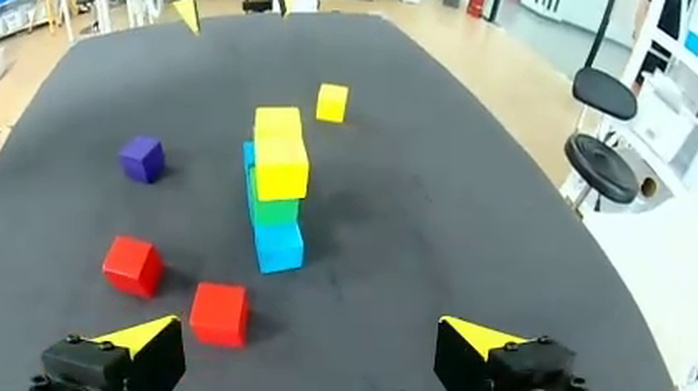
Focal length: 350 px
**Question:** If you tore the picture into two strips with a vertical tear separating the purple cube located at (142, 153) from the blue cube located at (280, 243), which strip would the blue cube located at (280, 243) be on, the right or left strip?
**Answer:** Right.

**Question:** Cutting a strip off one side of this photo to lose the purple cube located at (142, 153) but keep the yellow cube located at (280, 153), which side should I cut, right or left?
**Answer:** Left.

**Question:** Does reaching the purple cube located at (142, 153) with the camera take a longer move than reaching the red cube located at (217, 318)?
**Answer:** Yes.

